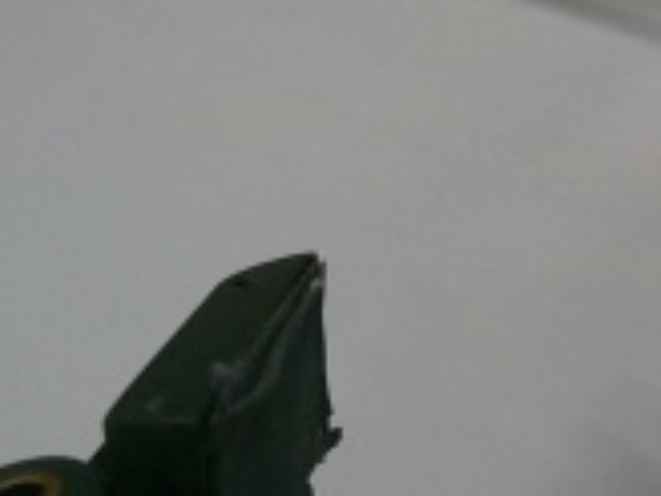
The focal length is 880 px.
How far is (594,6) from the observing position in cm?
20.6

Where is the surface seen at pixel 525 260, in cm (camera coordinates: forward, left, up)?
(16.4, -3.7, -0.2)

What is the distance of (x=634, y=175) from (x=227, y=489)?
125 millimetres

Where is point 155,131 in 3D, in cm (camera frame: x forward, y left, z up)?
(21.9, 4.0, 2.7)

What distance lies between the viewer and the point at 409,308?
165 mm

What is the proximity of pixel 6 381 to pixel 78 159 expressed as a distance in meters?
0.06

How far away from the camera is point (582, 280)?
0.16 metres

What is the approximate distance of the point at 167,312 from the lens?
181 mm

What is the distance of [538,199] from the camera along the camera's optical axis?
0.17 metres

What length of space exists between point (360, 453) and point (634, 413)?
0.152 ft

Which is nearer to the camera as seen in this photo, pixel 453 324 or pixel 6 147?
pixel 453 324

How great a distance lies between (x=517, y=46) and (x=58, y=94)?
11.7 cm

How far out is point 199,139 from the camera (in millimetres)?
214

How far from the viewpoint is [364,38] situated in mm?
221

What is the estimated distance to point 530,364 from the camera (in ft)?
0.49

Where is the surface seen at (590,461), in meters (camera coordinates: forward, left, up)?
(0.135, -0.042, -0.034)

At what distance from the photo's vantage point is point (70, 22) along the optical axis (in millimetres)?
260

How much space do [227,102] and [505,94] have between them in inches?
2.65

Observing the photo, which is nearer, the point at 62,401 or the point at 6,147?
the point at 62,401

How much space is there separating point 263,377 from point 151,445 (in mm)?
13
